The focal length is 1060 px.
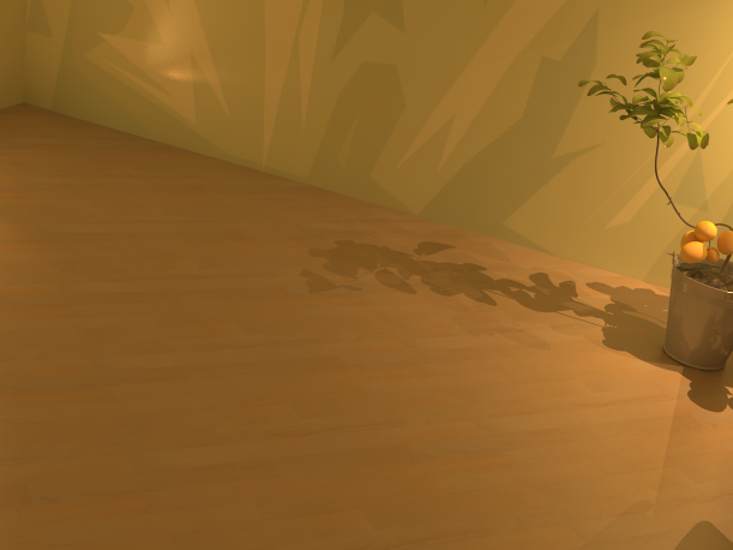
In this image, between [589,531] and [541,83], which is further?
[541,83]

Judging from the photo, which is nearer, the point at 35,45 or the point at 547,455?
the point at 547,455

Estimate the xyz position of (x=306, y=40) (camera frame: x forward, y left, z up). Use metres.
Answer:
(3.59, 0.20, 0.79)

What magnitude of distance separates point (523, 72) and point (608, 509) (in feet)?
5.30

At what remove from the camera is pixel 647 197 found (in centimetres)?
336

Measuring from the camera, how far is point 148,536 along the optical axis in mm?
1882

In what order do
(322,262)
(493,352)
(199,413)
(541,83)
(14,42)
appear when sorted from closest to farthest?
1. (199,413)
2. (493,352)
3. (322,262)
4. (541,83)
5. (14,42)

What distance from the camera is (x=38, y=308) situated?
2587 mm

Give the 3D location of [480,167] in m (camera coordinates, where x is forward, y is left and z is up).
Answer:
(3.52, -0.38, 0.35)

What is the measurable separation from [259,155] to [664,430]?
1.83 m

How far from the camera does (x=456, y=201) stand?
3.59 metres

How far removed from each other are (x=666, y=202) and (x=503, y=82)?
64 cm

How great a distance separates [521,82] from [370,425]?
148cm

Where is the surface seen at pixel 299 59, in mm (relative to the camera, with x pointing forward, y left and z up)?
(3619, 229, 731)

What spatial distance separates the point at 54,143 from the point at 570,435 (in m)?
2.16

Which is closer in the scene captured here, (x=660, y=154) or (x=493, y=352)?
(x=493, y=352)

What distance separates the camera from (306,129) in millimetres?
3692

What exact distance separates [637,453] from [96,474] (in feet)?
3.98

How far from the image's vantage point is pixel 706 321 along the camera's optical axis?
283 centimetres

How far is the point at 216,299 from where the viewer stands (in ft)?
9.17

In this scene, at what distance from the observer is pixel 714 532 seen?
2.20m

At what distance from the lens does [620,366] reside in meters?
2.84

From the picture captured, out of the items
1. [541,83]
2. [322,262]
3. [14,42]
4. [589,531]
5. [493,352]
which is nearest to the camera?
[589,531]
